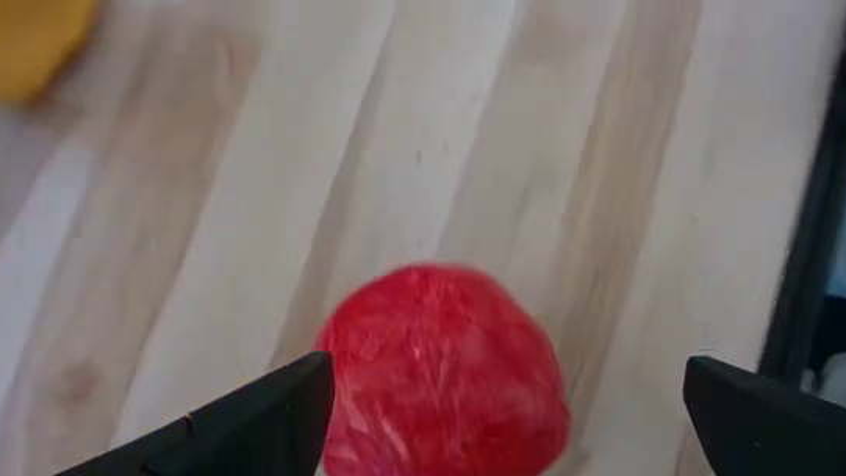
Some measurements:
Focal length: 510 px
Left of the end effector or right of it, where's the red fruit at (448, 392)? For the red fruit at (448, 392), it's left.
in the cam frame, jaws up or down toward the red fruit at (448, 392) Head down to aim at the red fruit at (448, 392).
